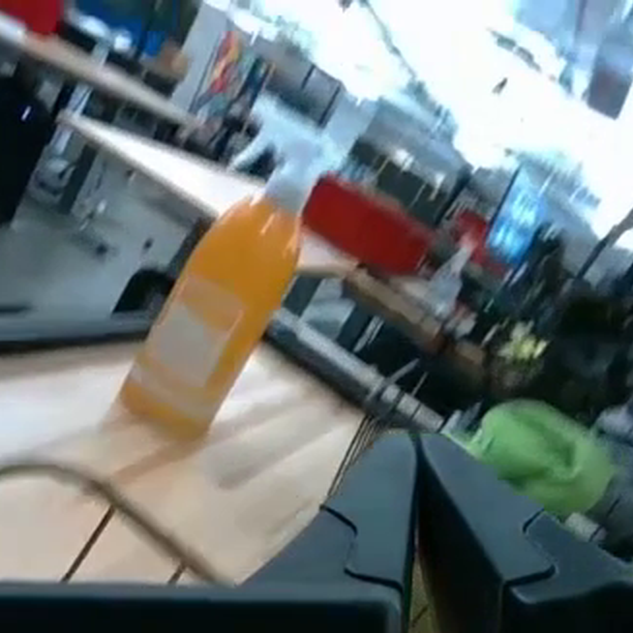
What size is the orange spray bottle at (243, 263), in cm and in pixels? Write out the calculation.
Physical span ≈ 24.3 cm
Opposite edges: (157, 421), (308, 146)
Span in pixels = √((308 - 157)² + (421 - 146)²) = 314 px
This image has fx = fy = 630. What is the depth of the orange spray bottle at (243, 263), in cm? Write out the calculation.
Distance from the camera = focal length · physical span / span in pixels = 630 · 24.3 / 314 = 48.8 cm
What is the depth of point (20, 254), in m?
3.09
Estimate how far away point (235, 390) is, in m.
0.64
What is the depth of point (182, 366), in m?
0.48
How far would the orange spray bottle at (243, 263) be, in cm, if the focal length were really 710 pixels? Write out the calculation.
Distance from the camera = focal length · physical span / span in pixels = 710 · 24.3 / 314 = 54.9 cm
